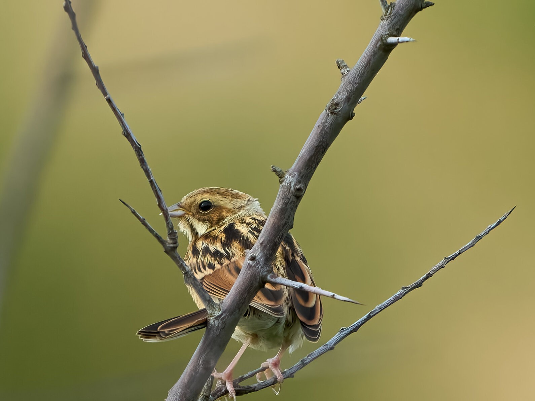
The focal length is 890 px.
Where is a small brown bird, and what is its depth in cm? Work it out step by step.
Position in the image: (220, 270)
Edge pixels: (193, 191), (282, 379)
Apparent size = sqrt((282 - 193)**2 + (379 - 191)**2) = 208 px
Physical size ~ 10.0 cm
Distance = focal length * physical size / apparent size = 890 * 10.0 / 208 = 42.8 cm
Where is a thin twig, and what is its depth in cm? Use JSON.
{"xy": [350, 328], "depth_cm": 36.3}
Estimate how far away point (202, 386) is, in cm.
31.0
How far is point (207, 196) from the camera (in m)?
0.484
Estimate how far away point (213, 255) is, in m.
0.434
